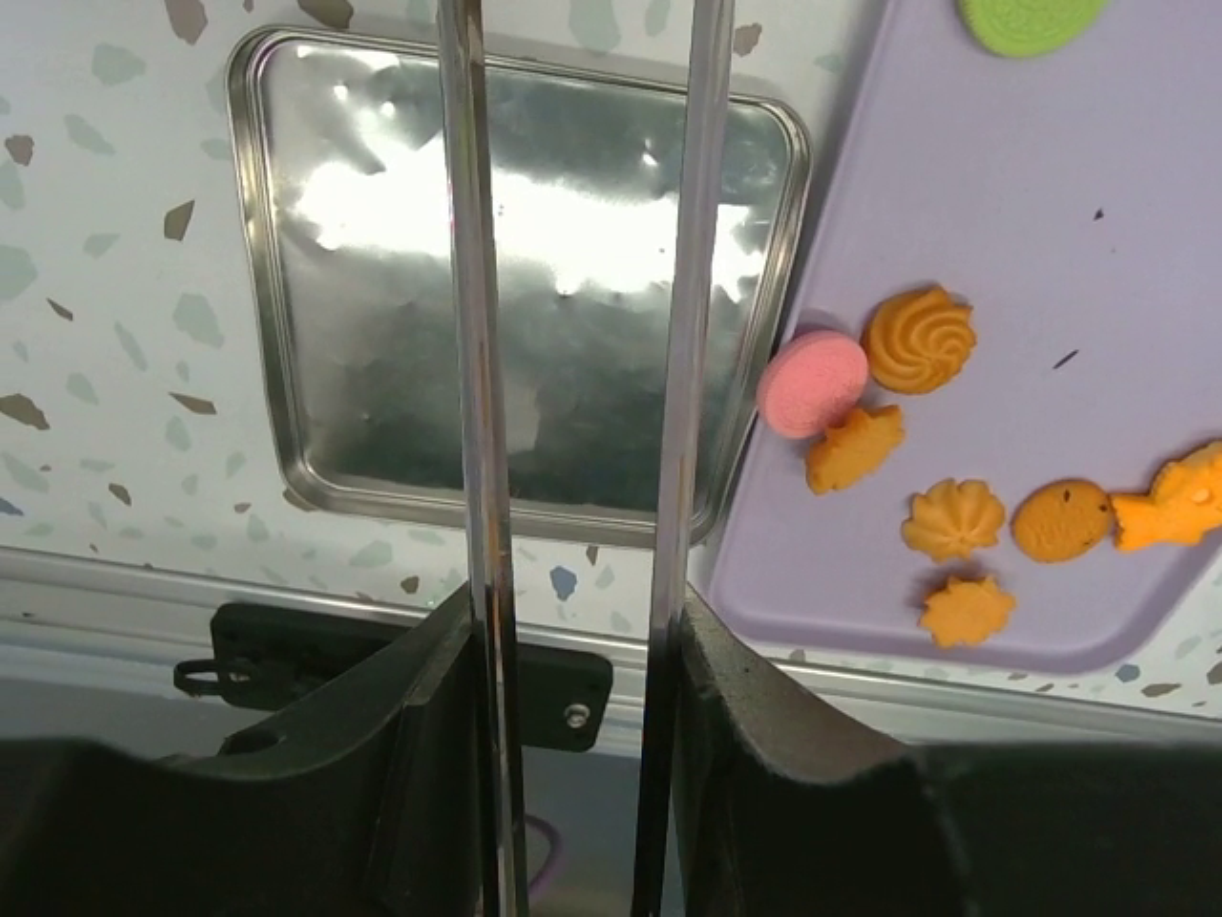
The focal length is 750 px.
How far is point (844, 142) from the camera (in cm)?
23.8
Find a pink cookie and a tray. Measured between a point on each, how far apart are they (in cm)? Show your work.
Pink cookie: at (812, 381), depth ≈ 27.6 cm
Tray: at (1045, 186), depth ≈ 25.1 cm
Gap across the image ≈ 9.7 cm
Depth gap = 27.6 - 25.1 = 2.5 cm
Straight-line distance = √(gap across the image² + depth gap²) = √(9.7² + 2.5²) = 10.0 cm
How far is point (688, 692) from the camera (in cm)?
9.9
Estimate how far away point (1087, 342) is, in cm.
28.2
